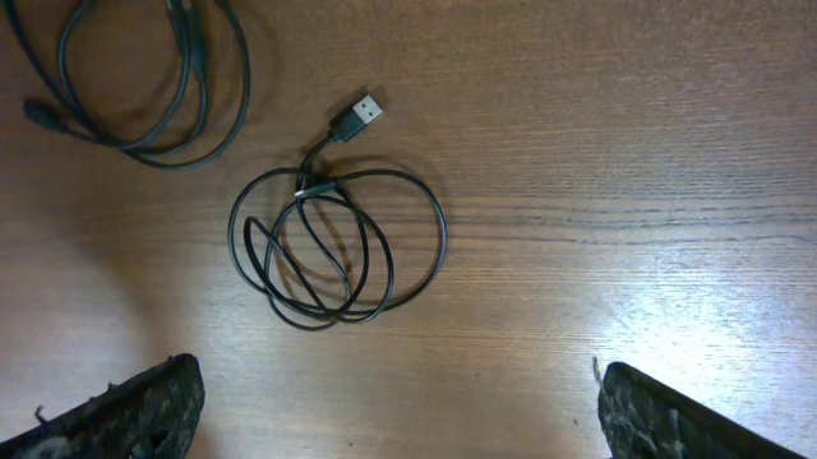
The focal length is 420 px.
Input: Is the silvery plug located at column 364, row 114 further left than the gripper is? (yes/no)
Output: yes
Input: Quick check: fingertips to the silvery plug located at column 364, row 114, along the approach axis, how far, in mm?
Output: 173 millimeters
